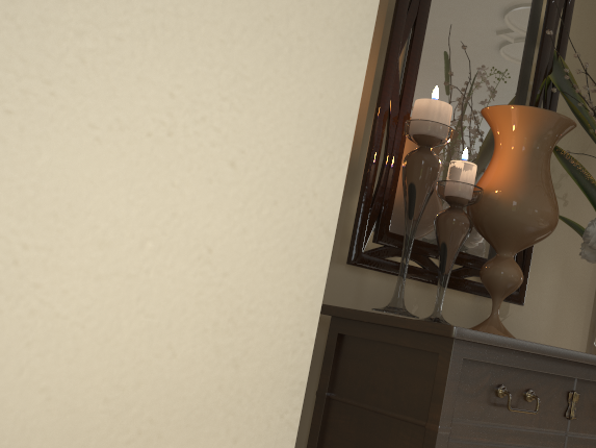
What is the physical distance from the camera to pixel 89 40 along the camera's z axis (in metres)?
0.43

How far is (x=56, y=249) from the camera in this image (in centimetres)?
42

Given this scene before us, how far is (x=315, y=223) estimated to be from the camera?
1.65 feet

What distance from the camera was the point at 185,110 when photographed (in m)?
0.46

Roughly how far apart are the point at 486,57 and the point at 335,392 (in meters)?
0.97

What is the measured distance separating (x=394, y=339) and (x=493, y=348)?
0.20 meters

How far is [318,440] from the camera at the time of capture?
196 centimetres

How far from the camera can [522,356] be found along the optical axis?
5.91 feet

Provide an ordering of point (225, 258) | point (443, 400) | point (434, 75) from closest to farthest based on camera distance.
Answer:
point (225, 258), point (443, 400), point (434, 75)

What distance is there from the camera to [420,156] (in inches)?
76.4

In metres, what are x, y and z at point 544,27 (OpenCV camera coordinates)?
(0.66, -0.52, 2.43)

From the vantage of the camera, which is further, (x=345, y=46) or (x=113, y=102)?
(x=345, y=46)

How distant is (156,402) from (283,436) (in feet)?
0.26

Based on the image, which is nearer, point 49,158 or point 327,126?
point 49,158

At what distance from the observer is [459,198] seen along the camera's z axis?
1999 mm

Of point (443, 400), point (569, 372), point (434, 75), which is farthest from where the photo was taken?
point (434, 75)

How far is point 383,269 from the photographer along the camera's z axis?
7.00ft

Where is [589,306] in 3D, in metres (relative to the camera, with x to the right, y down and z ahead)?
(0.84, 0.24, 2.62)

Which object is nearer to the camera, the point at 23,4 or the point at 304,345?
the point at 23,4

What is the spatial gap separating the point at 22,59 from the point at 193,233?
0.11 meters

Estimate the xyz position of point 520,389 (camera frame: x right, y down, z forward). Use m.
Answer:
(0.45, 0.33, 1.82)

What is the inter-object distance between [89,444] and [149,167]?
0.44ft

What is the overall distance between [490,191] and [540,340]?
63 centimetres
